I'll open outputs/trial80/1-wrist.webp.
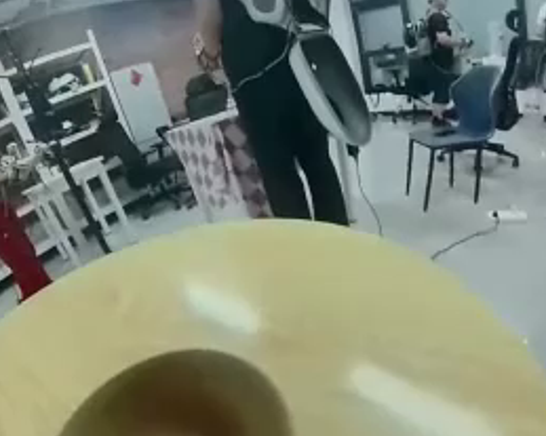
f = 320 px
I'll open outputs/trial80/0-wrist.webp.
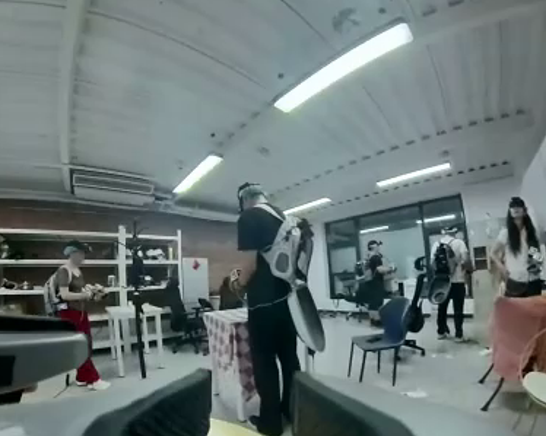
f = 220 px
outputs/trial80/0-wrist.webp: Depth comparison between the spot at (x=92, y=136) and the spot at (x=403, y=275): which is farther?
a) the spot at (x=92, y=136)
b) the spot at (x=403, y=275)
b)

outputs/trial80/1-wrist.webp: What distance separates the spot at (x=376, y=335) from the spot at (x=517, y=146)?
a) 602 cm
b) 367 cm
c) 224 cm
b)

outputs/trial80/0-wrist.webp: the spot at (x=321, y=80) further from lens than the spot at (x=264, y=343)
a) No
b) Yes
b)

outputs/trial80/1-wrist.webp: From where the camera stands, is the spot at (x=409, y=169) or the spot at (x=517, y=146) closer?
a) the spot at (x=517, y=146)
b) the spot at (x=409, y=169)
b)

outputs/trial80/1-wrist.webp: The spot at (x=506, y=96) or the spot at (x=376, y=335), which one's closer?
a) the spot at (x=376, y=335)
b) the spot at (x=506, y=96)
a)

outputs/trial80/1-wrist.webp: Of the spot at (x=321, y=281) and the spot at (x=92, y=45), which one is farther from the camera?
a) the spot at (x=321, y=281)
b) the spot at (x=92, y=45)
b)

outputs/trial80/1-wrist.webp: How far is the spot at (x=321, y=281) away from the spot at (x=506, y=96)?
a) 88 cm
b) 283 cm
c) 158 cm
b)

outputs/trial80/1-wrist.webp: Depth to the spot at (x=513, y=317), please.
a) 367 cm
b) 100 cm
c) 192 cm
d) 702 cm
b)

